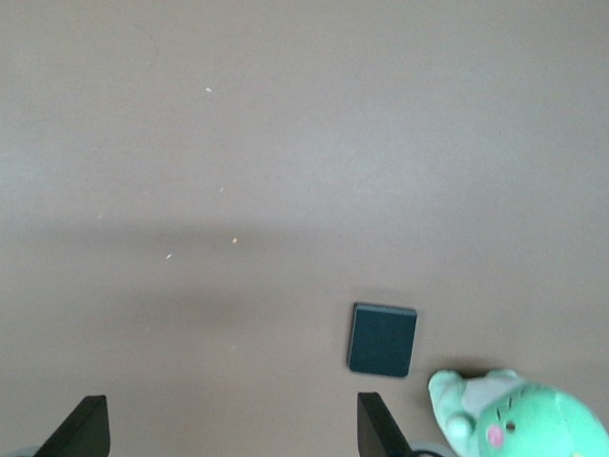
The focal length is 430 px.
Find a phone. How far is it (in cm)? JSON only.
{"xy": [381, 340], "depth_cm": 50.0}
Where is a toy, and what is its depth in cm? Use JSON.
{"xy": [521, 426], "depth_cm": 35.1}
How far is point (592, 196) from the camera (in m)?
0.468
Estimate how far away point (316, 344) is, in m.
0.515
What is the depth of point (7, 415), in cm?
56.0
